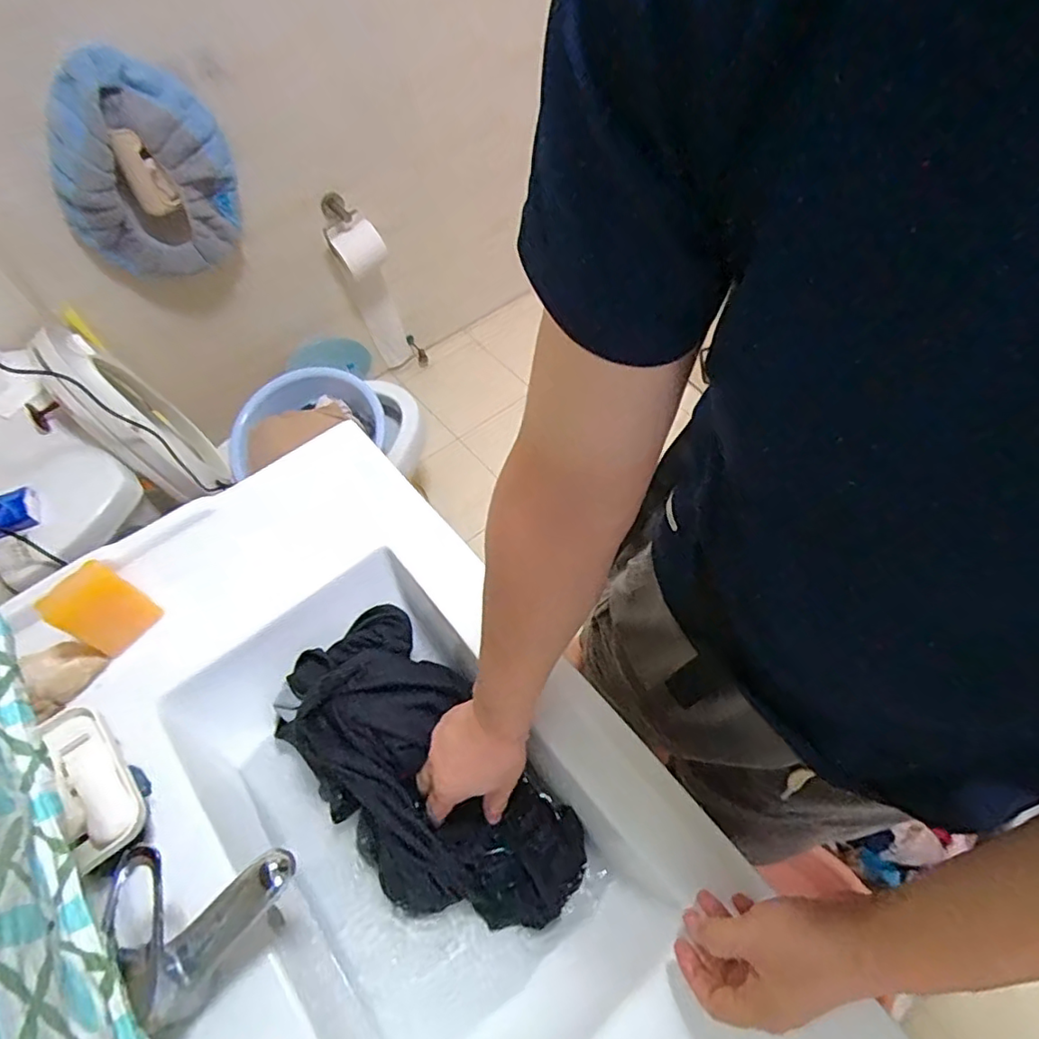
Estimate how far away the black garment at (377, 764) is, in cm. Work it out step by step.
Endpoints: (313, 649), (541, 929)
Actual span: about 37.6 cm
Span in pixels = sqrt((541 - 313)^2 + (929 - 649)^2) = 361 px
Focal length: about 600 px
Distance from the camera = focal length * actual span / span in pixels = 600 * 37.6 / 361 = 62.5 cm
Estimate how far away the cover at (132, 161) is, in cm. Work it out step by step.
Endpoints: (139, 59), (139, 278)
Actual span: about 40.9 cm
Span in pixels = 278 - 59 = 219 px
Distance from the camera = focal length * actual span / span in pixels = 600 * 40.9 / 219 = 112.1 cm
